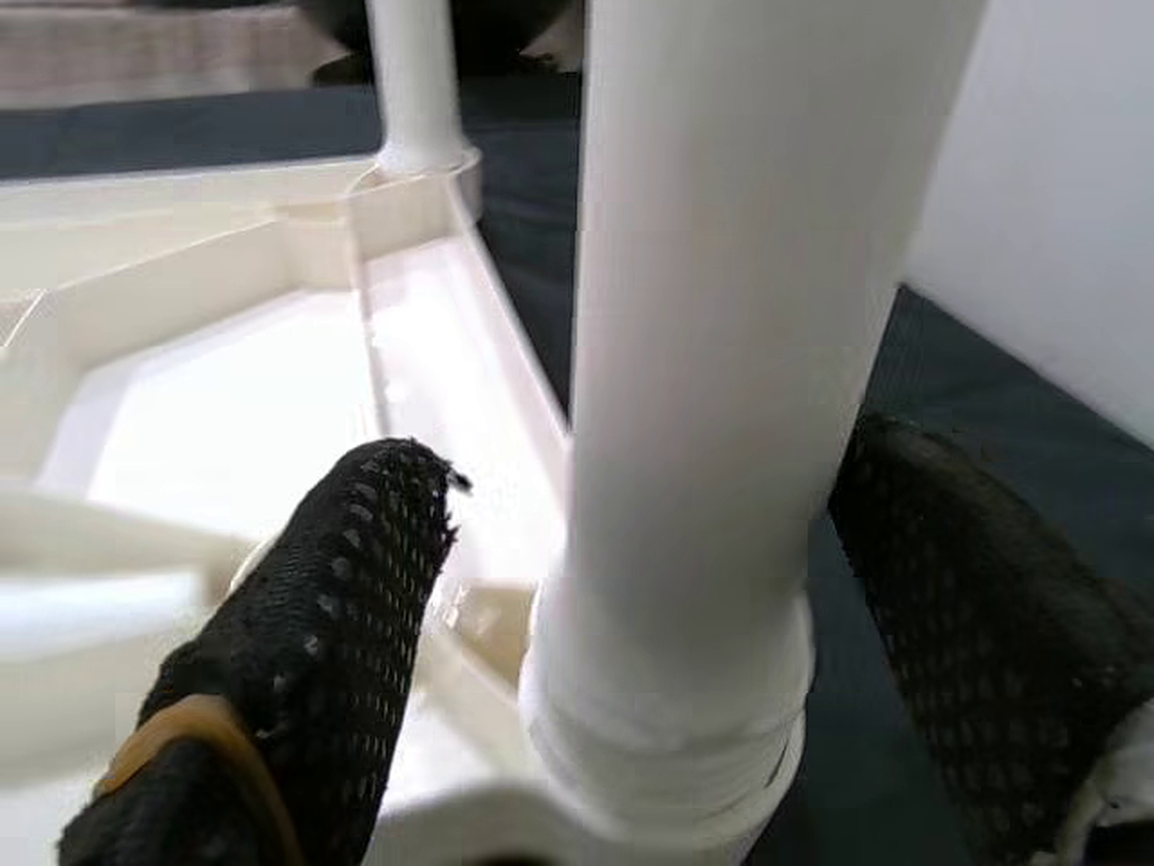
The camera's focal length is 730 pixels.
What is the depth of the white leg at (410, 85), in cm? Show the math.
Real span: about 3.7 cm
Endpoints: (377, 88), (454, 83)
Span in pixels = sqrt((454 - 377)^2 + (88 - 83)^2) = 77 px
Distance from the camera = focal length * real span / span in pixels = 730 * 3.7 / 77 = 35.1 cm
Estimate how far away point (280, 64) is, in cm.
94.7
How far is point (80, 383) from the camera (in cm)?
25.7
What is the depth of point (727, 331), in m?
0.064
